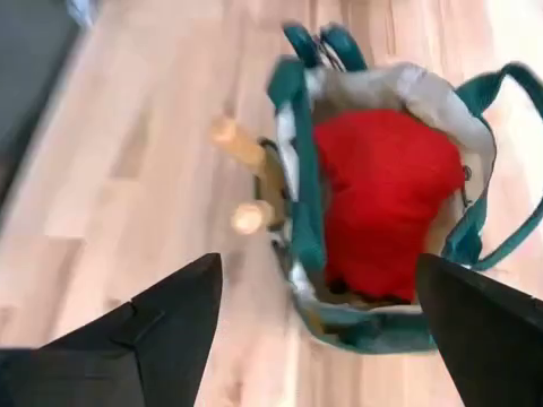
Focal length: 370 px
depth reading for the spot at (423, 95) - 24 cm
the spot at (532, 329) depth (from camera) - 6 cm
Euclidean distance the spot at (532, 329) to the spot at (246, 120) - 39 cm
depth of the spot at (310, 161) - 21 cm
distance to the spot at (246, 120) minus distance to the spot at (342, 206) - 19 cm
